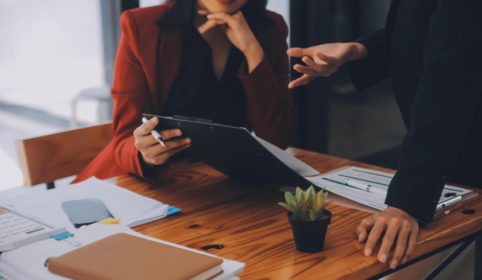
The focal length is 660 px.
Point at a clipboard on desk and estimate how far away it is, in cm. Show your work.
Position in the image: (239, 152)
Endpoints: (143, 115), (311, 183)
Span in the image = sqrt((311 - 143)^2 + (183 - 115)^2) = 181 px
Actual span ≈ 30.6 cm
Distance from the camera = focal length * actual span / span in the image = 660 * 30.6 / 181 = 111.6 cm
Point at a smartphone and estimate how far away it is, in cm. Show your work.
Position in the image: (86, 211)
Endpoints: (63, 210), (112, 214)
Span in the image = sqrt((112 - 63)^2 + (214 - 210)^2) = 49 px
Actual span ≈ 7.9 cm
Distance from the camera = focal length * actual span / span in the image = 660 * 7.9 / 49 = 106.4 cm
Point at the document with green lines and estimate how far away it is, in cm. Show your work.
Position in the image: (367, 181)
Endpoints: (306, 178), (471, 191)
Span in the image = sqrt((471 - 306)^2 + (191 - 178)^2) = 166 px
Actual span ≈ 29.6 cm
Distance from the camera = focal length * actual span / span in the image = 660 * 29.6 / 166 = 117.7 cm
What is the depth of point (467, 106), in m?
0.998
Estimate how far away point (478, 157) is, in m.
1.209
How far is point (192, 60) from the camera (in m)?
1.501
